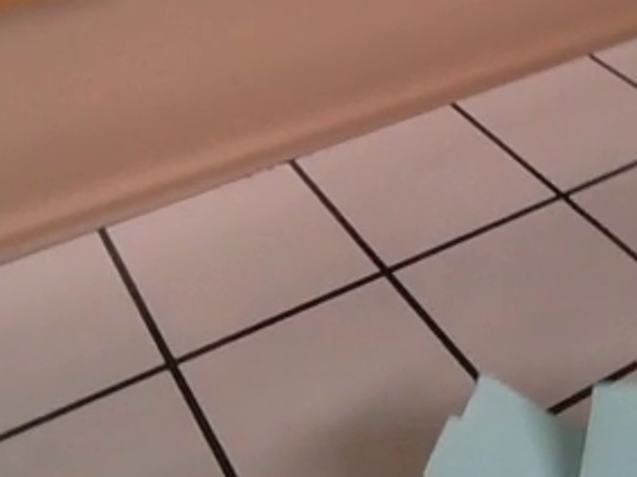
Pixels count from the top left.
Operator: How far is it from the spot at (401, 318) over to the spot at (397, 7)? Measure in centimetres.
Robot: About 19.2cm
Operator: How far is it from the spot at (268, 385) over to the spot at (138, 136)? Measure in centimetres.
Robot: About 16.4cm
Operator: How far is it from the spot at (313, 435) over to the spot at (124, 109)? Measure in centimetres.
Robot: About 19.8cm
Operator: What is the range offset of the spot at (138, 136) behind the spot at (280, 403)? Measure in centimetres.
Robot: About 10.8cm
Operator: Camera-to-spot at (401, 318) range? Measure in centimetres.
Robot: About 37.5cm
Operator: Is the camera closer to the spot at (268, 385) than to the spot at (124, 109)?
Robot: Yep
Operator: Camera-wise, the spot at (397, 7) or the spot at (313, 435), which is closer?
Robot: The spot at (313, 435)
